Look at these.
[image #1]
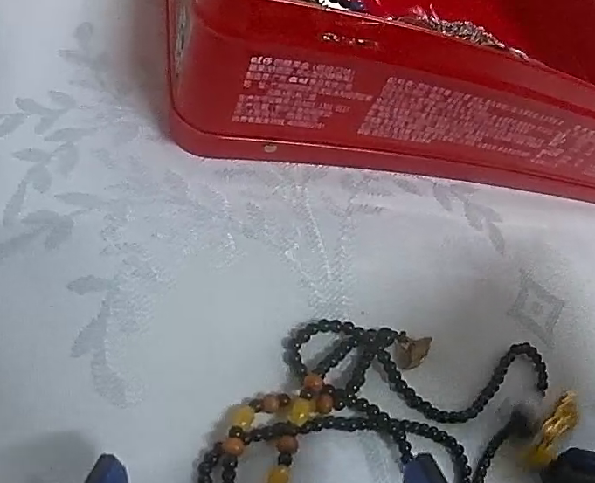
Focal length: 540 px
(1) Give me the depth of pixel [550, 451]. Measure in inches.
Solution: 6.5
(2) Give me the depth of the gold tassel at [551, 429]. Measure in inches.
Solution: 6.6
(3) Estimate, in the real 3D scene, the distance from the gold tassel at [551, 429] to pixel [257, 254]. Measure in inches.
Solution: 4.7
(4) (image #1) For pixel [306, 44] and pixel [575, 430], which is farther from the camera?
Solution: pixel [575, 430]
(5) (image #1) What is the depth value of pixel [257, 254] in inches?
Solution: 6.7
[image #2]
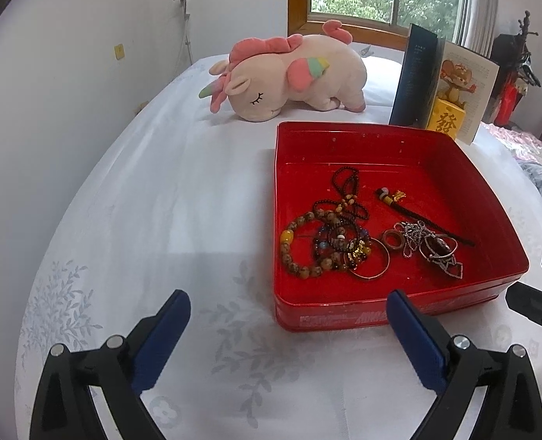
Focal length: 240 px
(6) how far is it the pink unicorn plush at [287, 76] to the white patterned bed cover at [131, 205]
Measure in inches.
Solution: 12.2
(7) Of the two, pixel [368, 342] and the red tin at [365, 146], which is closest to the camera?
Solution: pixel [368, 342]
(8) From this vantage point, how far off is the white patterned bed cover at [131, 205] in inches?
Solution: 12.1
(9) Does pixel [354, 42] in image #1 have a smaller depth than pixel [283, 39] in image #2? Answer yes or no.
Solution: yes
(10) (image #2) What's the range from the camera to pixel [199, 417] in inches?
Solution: 5.5
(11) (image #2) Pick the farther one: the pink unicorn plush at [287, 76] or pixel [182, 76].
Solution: pixel [182, 76]
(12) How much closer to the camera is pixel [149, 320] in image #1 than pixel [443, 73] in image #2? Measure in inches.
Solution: 5.6
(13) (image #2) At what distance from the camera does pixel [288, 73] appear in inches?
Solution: 13.3
